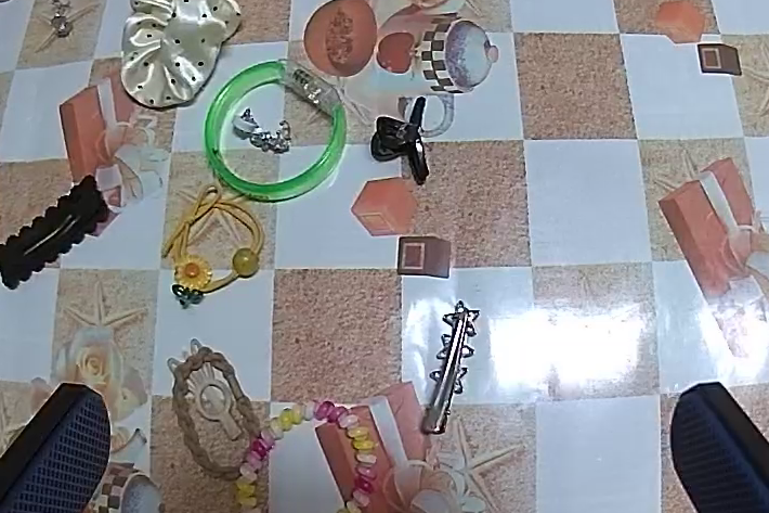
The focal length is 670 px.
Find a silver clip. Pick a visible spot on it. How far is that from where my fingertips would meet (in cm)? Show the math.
Where the fingertips would meet: at (393, 385), depth ≈ 12.9 cm
Silver clip: at (452, 368), depth ≈ 30.9 cm
Forward = object depth − fingertip depth = 30.9 − 12.9 = 18.0 cm
Right of the fingertips ≈ 3.0 cm
Down from the fingertips ≈ 4.3 cm
Straight-line distance = √(forward² + right² + down²) = √(18.0² + 3.0² + 4.3²) = 18.7 cm
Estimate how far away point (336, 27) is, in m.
0.373
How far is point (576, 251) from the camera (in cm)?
32.1
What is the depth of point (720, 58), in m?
0.345
